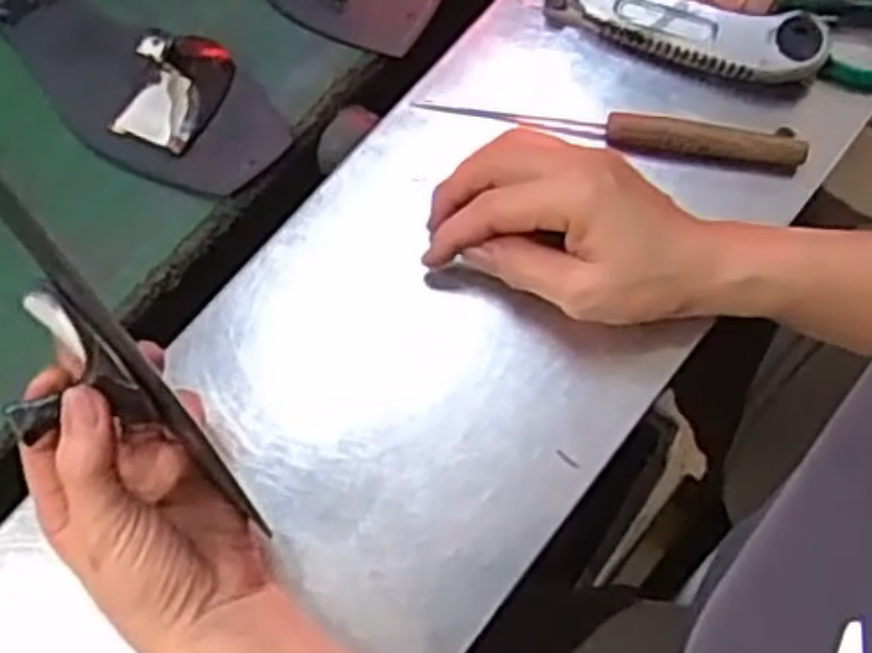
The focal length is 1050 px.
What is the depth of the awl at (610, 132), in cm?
53.6
